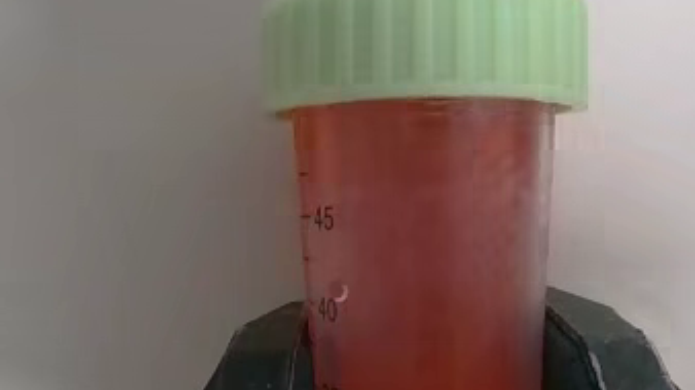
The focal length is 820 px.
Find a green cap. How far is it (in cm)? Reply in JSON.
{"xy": [420, 31], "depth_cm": 7.2}
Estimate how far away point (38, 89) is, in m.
0.100
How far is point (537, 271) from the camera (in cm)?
8.1
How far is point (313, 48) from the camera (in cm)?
7.5
